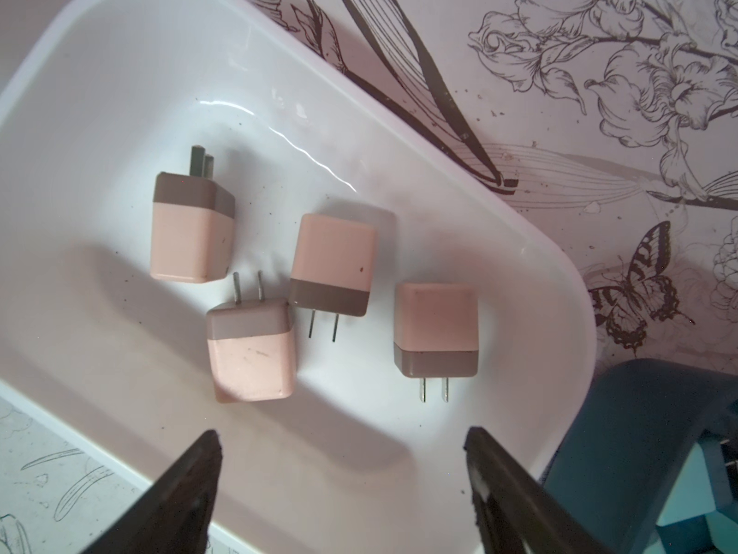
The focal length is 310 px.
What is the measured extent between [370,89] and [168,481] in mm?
195

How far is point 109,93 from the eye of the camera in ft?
0.418

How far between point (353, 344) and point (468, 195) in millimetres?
103

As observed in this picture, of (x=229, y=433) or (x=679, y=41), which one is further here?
(x=679, y=41)

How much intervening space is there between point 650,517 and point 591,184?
0.538ft

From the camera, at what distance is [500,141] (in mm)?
198

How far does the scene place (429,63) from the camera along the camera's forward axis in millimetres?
189

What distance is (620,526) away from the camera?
0.150m

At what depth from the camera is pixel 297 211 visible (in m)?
0.180

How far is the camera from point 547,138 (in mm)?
202

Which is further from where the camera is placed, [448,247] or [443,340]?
[448,247]

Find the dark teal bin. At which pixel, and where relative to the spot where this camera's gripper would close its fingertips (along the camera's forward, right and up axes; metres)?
(627, 431), offset (0.072, 0.136, -0.023)

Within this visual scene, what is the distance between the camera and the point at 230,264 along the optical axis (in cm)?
17.5

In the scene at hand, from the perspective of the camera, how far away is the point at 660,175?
0.704 ft

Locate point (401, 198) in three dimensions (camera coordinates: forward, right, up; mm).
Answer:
(187, 18, 44)

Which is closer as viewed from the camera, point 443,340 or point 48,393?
point 48,393

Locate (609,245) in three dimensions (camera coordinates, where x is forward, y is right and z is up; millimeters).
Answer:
(211, 151, 19)

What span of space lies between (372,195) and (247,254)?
0.264ft
